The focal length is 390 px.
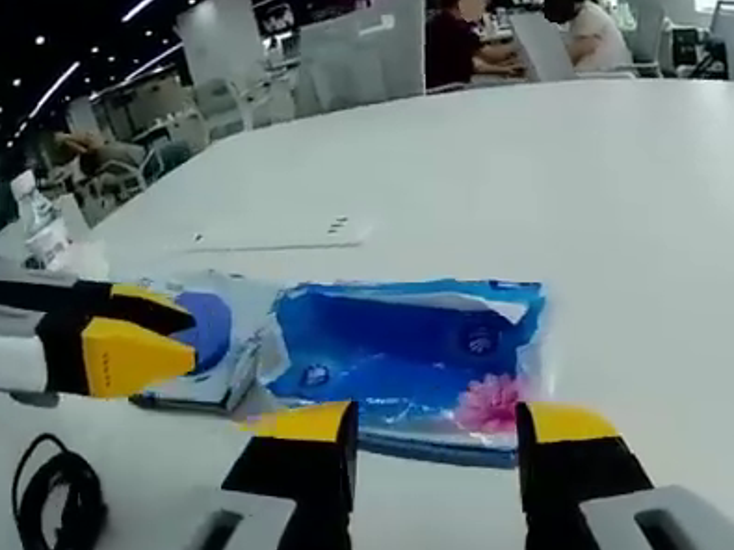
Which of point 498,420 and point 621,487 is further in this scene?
point 498,420

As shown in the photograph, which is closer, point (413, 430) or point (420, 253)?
point (413, 430)

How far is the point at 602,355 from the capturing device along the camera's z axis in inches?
7.03

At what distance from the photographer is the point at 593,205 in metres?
0.290

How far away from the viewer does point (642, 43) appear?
69.86 inches

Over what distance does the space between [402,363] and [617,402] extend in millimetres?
109

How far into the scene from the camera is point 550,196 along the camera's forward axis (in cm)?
32.3

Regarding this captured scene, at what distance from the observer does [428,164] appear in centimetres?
45.8

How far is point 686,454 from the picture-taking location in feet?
0.385

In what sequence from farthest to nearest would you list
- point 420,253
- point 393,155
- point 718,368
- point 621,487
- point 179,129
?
point 179,129 > point 393,155 > point 420,253 > point 718,368 > point 621,487

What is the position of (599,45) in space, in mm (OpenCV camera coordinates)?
(1226, -1232, 1584)

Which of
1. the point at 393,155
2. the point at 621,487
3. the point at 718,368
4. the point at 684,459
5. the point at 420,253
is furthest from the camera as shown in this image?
the point at 393,155

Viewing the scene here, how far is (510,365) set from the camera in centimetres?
17.0

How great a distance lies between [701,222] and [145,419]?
0.442 metres

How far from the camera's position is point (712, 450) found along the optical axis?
0.111 metres

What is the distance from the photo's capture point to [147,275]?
0.428 metres

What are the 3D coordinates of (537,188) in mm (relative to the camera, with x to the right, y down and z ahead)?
(160, -80, 339)

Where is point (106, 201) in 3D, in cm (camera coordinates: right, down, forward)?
(-305.8, -72.2, 378.0)

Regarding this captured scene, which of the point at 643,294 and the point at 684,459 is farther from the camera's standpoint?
the point at 643,294

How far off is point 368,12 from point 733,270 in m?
1.048

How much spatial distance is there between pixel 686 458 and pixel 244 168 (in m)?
0.742

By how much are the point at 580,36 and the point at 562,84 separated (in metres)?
1.479

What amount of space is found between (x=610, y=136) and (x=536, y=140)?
0.098 m
